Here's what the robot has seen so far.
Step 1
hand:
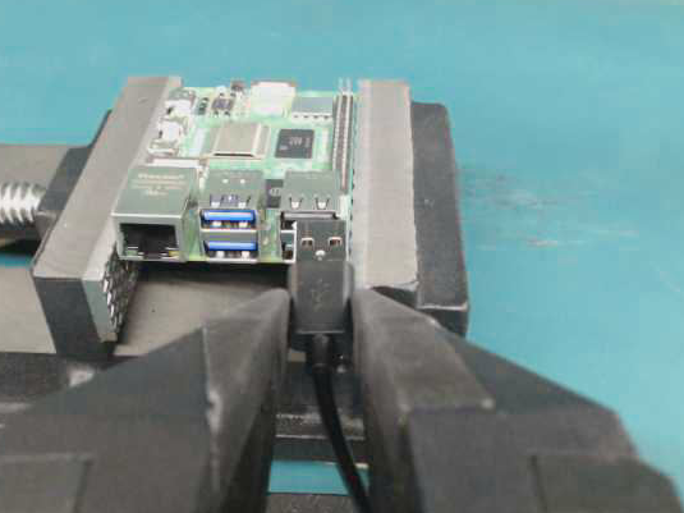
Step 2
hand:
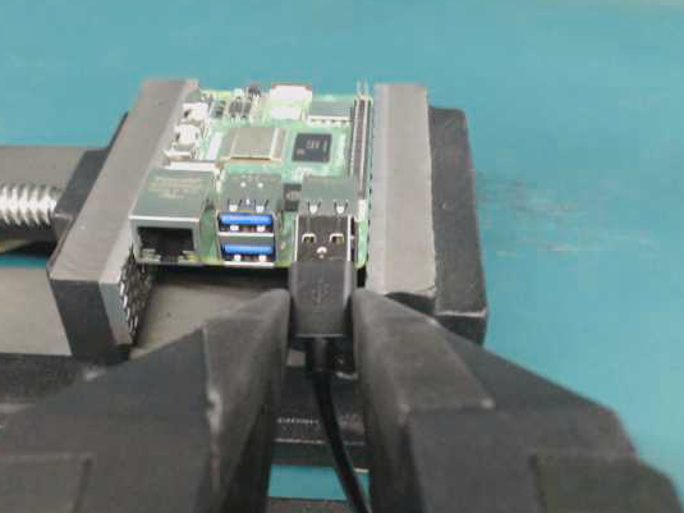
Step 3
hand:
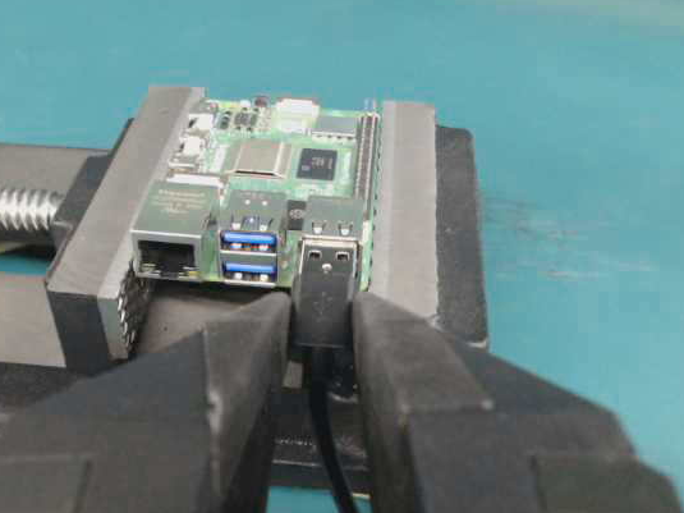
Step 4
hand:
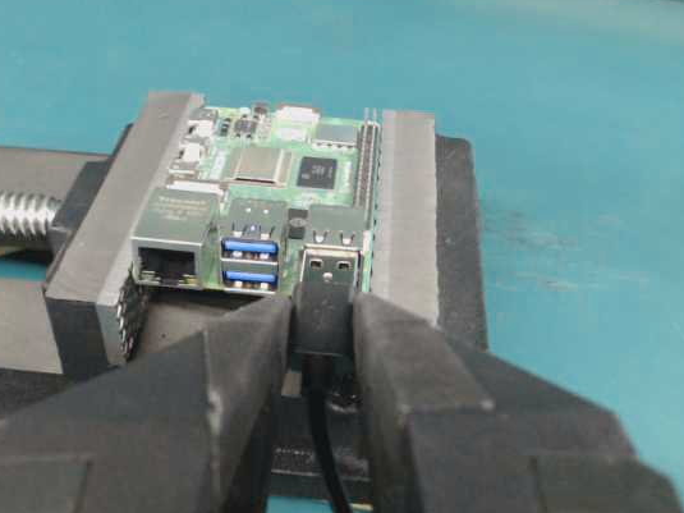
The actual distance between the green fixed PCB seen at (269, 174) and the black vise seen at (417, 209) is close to 4.3 centimetres.
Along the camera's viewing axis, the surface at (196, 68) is 41.6 centimetres out.
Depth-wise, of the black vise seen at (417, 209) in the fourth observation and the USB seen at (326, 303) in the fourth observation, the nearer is the USB.
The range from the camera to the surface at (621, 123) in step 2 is 37.1 centimetres.
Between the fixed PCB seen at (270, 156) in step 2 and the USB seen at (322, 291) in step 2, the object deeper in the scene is the fixed PCB.
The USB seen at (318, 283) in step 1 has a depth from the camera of 17.0 centimetres.
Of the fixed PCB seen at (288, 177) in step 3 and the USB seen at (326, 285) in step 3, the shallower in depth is the USB.
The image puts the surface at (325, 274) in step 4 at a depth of 17.4 centimetres.
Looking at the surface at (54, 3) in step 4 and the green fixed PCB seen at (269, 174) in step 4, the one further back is the surface at (54, 3) in step 4.
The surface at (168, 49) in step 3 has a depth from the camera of 42.7 centimetres.
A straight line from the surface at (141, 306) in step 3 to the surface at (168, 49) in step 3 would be 24.8 centimetres long.
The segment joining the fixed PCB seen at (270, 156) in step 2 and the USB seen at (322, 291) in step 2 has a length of 8.0 centimetres.
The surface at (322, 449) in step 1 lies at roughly 22.3 centimetres from the camera.
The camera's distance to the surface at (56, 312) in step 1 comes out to 20.3 centimetres.
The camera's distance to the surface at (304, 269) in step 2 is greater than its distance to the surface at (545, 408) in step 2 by 7.8 centimetres.
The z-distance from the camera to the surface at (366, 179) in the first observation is 23.0 centimetres.
